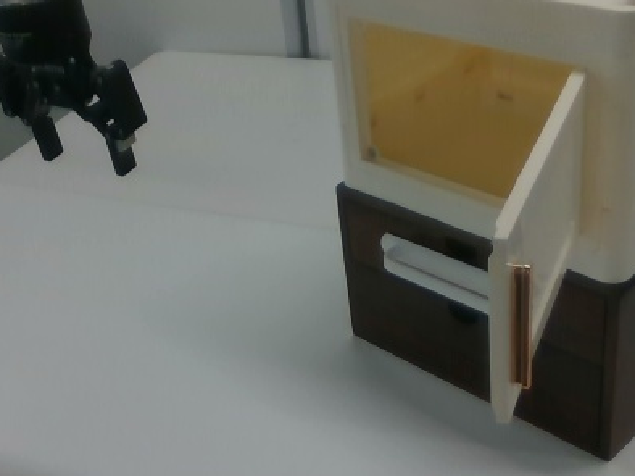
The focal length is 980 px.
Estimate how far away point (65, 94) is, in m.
0.831
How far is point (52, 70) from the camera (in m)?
0.833
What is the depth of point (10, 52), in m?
0.808
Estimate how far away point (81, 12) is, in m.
0.812
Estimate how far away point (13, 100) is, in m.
0.890
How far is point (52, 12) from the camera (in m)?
0.785
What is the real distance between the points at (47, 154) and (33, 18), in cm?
16.2
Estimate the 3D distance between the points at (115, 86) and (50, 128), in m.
0.128
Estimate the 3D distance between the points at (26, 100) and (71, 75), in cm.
6.8
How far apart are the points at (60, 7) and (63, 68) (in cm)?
5.5
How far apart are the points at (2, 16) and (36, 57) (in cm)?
4.0
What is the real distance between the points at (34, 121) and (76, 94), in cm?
7.8
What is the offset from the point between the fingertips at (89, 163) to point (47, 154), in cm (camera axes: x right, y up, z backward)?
-4.2, 1.0, -1.3
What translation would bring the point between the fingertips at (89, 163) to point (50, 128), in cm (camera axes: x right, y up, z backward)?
-3.8, 3.4, -1.0
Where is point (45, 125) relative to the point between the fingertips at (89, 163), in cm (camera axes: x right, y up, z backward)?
-4.1, 3.6, -0.4
